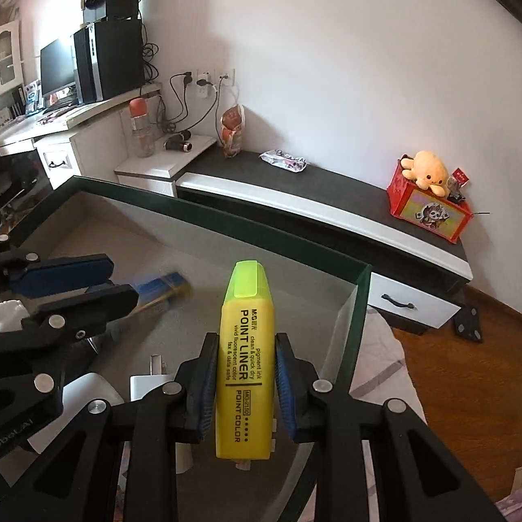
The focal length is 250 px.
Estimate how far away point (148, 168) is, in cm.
86.0
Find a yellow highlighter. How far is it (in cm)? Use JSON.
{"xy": [245, 355], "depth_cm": 10.3}
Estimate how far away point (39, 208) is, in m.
0.173
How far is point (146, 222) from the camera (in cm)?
20.0
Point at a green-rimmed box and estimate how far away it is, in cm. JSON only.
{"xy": [151, 235], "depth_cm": 20.9}
